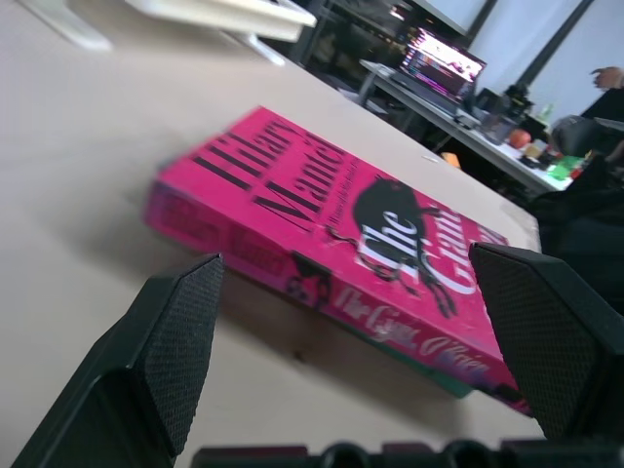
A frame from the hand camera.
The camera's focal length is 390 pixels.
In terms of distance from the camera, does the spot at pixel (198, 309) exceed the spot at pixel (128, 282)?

no

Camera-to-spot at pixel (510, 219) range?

575mm

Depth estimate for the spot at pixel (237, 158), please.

221mm

